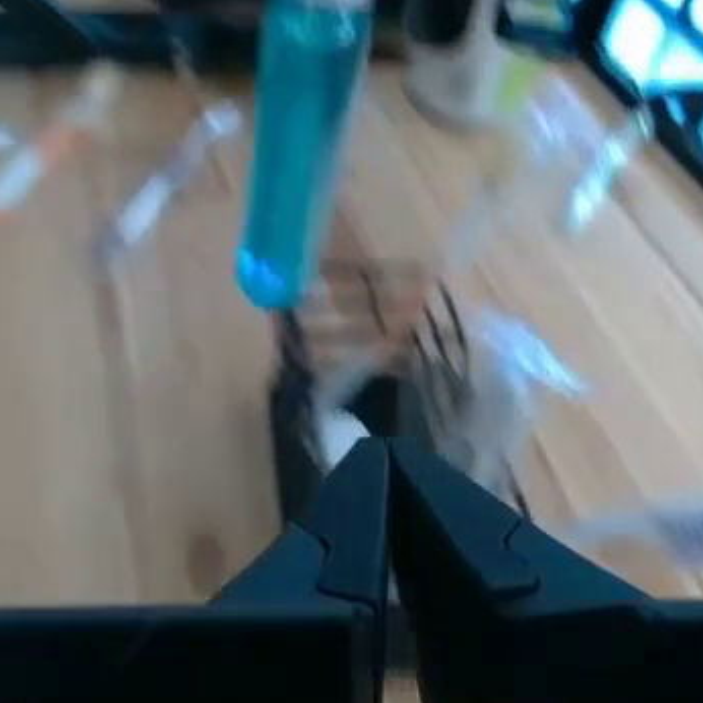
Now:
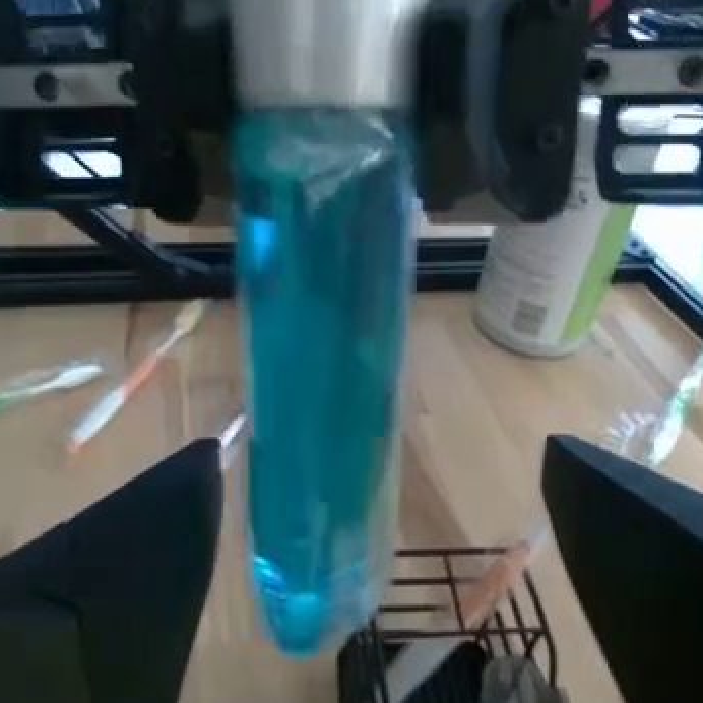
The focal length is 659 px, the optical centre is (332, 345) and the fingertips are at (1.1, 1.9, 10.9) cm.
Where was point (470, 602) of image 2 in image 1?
[389, 314]
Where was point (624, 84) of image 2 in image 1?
out of view
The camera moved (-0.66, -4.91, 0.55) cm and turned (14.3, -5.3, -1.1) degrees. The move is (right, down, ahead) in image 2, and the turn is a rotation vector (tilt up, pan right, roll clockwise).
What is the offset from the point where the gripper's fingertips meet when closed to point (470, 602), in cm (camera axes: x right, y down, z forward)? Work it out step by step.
Same point in image 1: (389, 314)
Lens distortion: small
With the camera's turn undone = (389, 314) rotated by (-14.3, 5.3, 1.1) degrees = (452, 483)
Shift in y = 483 - 602 = -119 px
Pixels from centre = 483 - 345 = 138 px
Depth = (focal length * move down - pixels from centre * move ahead) / shift = (659 * (-4.91) - 138 * 0.55) / (-119) = (-3235.69 - 75.9) / (-119) = -3311.59 / (-119) = 27.8 cm
Right of the camera = (x - centre x) * depth / focal length = (470 - 332) * 27.8 / 659 = 5.8 cm
Down from the camera = (y - centre y) * depth / focal length = (602 - 345) * 27.8 / 659 = 10.8 cm
Offset = (right, down, depth) - fingertips = (5.8, 10.8, 27.8) - (1.1, 1.9, 10.9) = (4.7, 8.9, 16.9) cm
Is that point where the fingertips would close? no
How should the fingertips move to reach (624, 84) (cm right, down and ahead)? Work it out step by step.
Same point in image 1: out of view, so can't triangulate
Depth by eye ≈ 14.1 cm
Right of the camera = (x - centre x) * depth / focal length = (624 - 332) * 14.1 / 659 = 6.2 cm
Down from the camera = (y - centre y) * depth / focal length = (84 - 345) * 14.1 / 659 = -5.6 cm
Offset = (right, down, depth) - fingertips = (6.2, -5.6, 14.1) - (1.1, 1.9, 10.9) = (5.1, -7.5, 3.2) cm
Is that point where the fingertips would close? no
